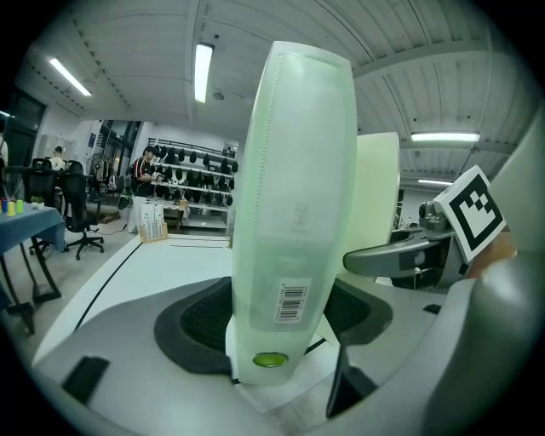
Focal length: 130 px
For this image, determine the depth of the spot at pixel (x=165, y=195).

229.2 centimetres

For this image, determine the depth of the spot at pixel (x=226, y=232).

314.1 centimetres

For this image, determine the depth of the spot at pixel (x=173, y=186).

231.0 centimetres

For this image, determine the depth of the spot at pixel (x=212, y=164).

276.3 centimetres

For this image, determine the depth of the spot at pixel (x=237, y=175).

323.4 centimetres

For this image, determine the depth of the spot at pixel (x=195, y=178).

255.6 centimetres

